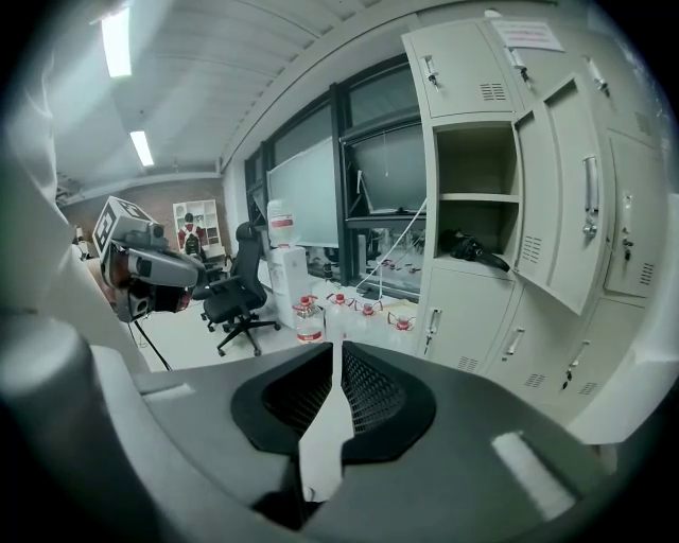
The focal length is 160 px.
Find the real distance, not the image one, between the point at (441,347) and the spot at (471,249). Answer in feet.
1.2 feet
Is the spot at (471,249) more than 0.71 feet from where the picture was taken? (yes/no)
yes
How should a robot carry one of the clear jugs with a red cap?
Upright, by its handle
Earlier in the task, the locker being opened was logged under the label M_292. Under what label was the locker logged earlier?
The locker was logged under the label M_292.
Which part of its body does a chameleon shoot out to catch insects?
Its tongue
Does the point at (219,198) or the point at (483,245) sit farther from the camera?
the point at (219,198)
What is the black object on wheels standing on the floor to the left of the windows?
It is an office chair.
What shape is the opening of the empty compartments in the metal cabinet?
The openings are roughly rectangular.
